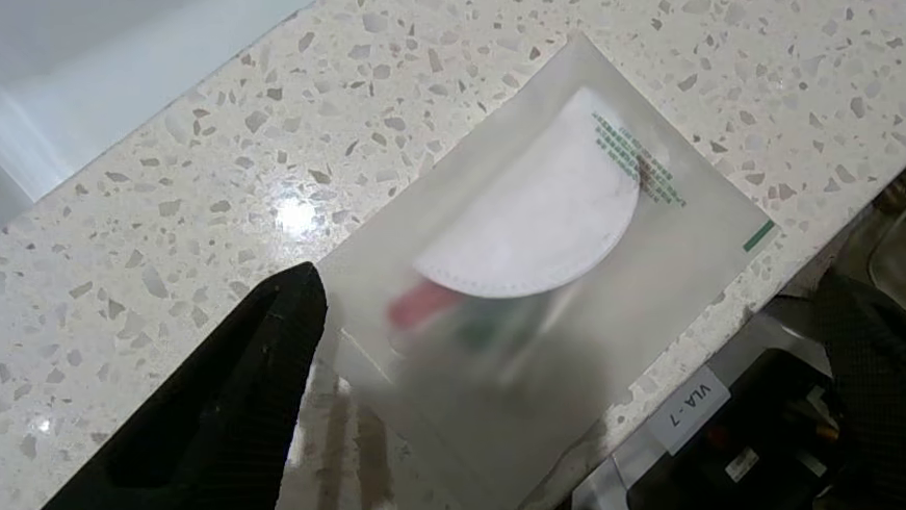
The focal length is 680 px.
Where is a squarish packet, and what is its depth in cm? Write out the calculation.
Position in the image: (538, 254)
Edges: (384, 421), (672, 127)
Apparent size = √((672 − 384)² + (421 − 127)²) = 412 px
Real size ≈ 9.9 cm
Distance from the camera = focal length × real size ÷ apparent size = 680 × 9.9 ÷ 412 = 16.3 cm
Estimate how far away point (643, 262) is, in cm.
16.1
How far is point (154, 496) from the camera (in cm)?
8.4
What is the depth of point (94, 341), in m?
0.147
